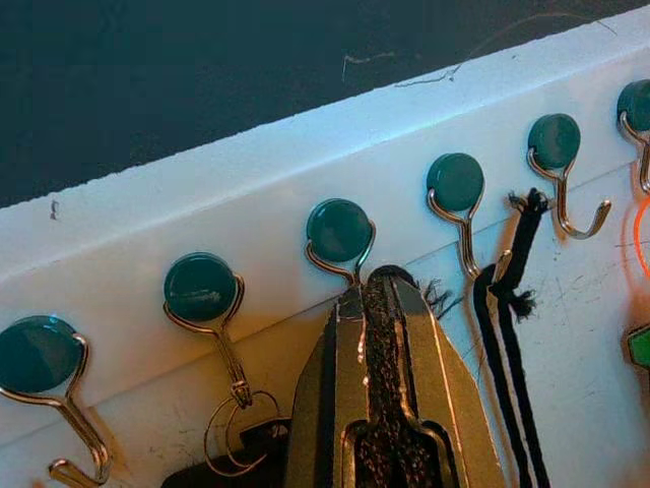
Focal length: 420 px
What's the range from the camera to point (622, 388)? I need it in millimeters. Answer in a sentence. The depth is 167 mm.
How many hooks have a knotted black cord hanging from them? Just one hook has a knotted black cord hanging from it.
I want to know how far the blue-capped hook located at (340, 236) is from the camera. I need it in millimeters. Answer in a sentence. I'd estimate 116 mm.
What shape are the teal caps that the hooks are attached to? They are round, like short discs.
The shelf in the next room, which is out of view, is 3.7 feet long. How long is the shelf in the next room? The shelf in the next room is 3.7 feet long.
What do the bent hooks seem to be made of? Shiny metal wire.
